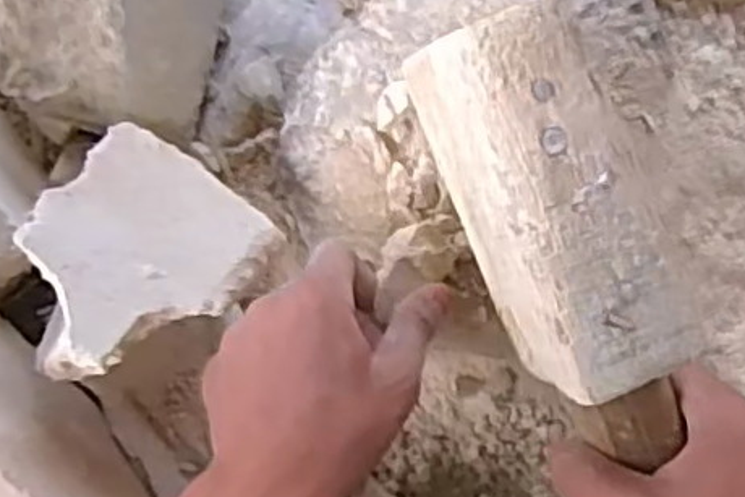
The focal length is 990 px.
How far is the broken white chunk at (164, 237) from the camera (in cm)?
45.9
